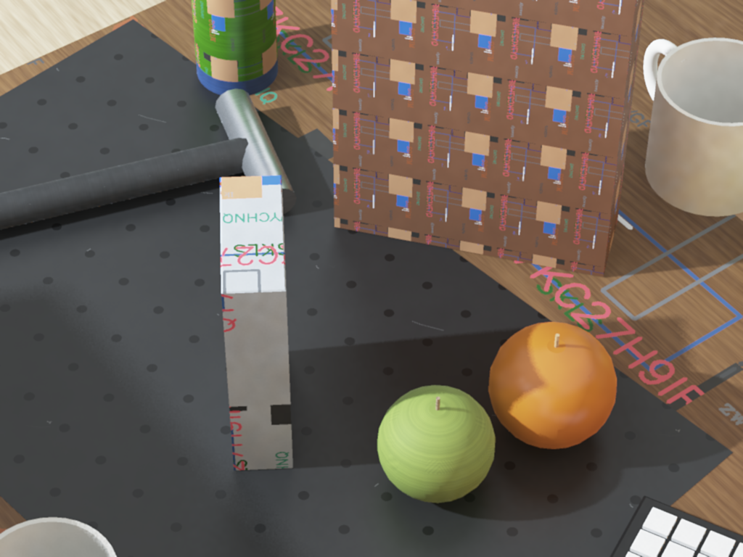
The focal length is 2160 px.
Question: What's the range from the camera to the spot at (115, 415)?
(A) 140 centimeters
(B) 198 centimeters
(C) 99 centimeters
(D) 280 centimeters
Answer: A

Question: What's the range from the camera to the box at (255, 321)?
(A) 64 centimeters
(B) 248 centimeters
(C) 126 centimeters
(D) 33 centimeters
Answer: C

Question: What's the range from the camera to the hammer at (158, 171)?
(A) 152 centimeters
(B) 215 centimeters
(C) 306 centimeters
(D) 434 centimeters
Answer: A

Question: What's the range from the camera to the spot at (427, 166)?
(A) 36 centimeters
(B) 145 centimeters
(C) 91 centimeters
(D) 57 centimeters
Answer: B

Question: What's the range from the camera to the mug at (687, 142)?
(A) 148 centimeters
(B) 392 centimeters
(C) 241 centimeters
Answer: A

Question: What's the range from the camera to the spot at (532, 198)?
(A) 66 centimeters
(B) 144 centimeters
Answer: B

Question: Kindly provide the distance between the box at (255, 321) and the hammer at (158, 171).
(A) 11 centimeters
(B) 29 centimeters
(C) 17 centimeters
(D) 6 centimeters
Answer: B

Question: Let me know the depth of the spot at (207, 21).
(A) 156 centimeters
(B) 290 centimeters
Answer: A

